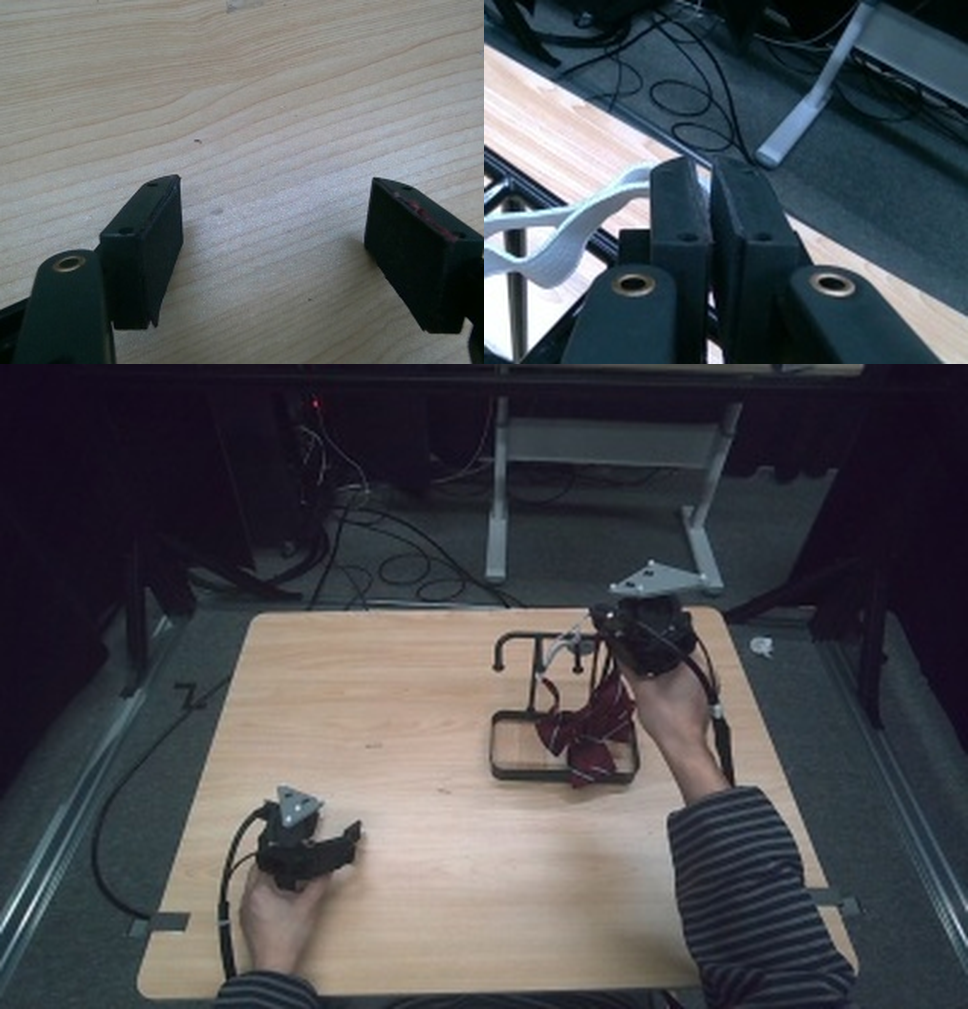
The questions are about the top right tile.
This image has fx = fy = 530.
Does the spot at pixel (523, 80) lie farther from the camera than the spot at pixel (625, 25)? Return a boolean.
False
Compute the depth of the spot at pixel (839, 66) in camera coordinates. Reply in plain English.
That's 1.56 m.
Checking: how far is the spot at pixel (839, 66) from the spot at pixel (726, 70)? Reply in plain English.
My estimate is 0.36 m.
Quick one: depth of the spot at pixel (726, 70)? Reply in plain English.
That's 1.71 m.
From the camera, how far is the spot at pixel (868, 25)? Reply in plain English.
I'd say 1.50 m.
What's the camera depth reading for the spot at pixel (721, 47)? Reply in plain English.
The depth is 1.81 m.
What's the camera depth reading for the spot at pixel (923, 41)? Reply in plain English.
Close to 1.47 m.
Measure the straight-line distance from the spot at pixel (721, 47) to the spot at pixel (523, 80). Reply in plain English.
About 1.40 m.
